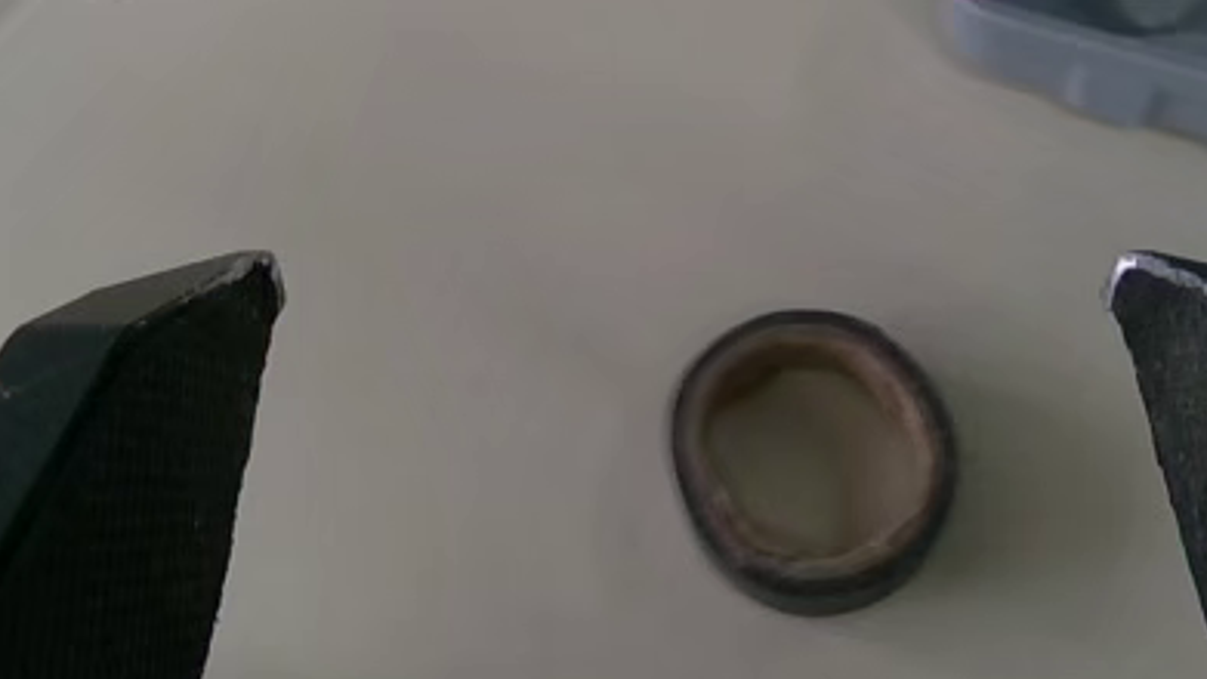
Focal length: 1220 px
The width across the dark tape roll at x=791, y=578 works out to 4.0 cm.
